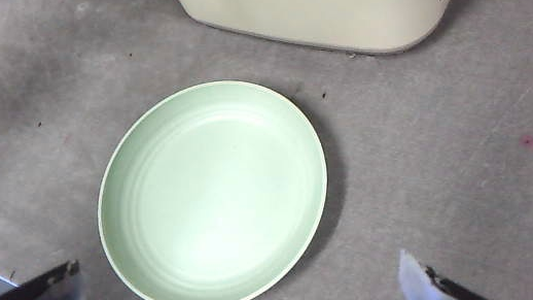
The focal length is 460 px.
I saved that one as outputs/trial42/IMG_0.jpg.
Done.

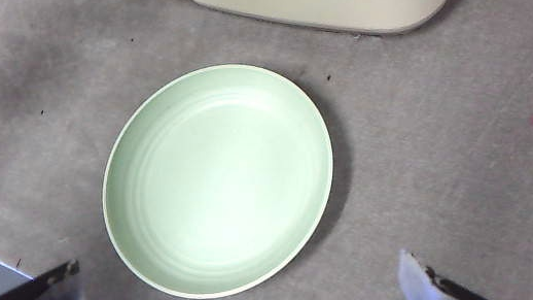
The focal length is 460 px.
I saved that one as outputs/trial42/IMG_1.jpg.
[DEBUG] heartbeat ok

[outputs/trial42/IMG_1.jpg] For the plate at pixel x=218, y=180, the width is 195 mm.
